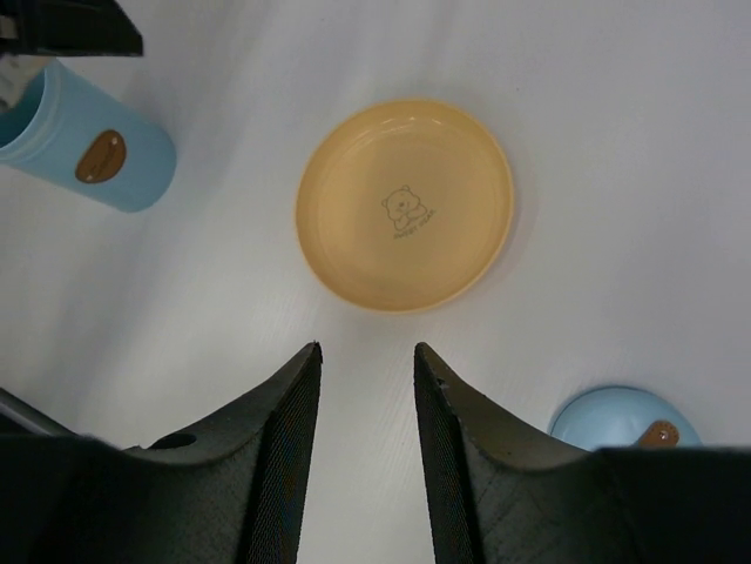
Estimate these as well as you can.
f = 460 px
Any idea how wide the orange plate near column 405, row 199 is? Round it.

That'd be about 20 cm.

